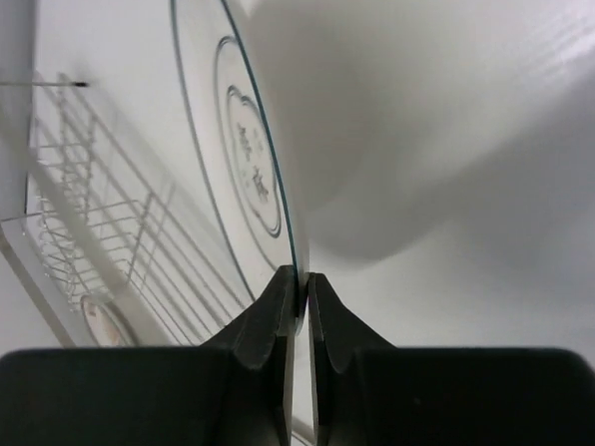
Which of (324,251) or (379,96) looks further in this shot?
(324,251)

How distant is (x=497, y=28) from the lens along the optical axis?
0.499 ft

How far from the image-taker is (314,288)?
119mm

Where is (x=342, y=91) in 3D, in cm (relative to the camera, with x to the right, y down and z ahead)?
(2.5, -7.1, 21.2)

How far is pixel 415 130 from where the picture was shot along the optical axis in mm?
193

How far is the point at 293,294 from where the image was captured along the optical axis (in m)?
0.127

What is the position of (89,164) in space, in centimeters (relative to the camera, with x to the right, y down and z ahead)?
(-26.8, -7.6, 50.8)

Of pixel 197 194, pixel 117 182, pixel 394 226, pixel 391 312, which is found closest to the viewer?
pixel 394 226

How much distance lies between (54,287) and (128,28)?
86.5cm

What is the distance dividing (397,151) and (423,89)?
0.112ft

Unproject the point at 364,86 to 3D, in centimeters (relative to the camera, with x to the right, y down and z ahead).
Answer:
(3.5, -7.1, 20.2)

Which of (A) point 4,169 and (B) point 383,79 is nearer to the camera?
(B) point 383,79

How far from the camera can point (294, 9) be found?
0.211m

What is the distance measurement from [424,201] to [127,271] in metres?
0.507

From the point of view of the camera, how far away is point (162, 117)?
34.5 cm

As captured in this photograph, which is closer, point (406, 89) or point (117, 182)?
point (406, 89)

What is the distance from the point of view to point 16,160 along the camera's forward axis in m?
0.769

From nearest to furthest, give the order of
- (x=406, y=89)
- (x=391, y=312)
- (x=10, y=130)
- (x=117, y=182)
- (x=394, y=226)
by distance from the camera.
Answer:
1. (x=406, y=89)
2. (x=394, y=226)
3. (x=391, y=312)
4. (x=117, y=182)
5. (x=10, y=130)

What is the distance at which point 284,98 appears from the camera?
24.2 centimetres

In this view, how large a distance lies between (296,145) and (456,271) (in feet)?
0.403

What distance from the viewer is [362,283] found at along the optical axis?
0.262 meters

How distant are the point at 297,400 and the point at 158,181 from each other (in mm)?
263

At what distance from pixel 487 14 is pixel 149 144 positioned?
1.039 ft
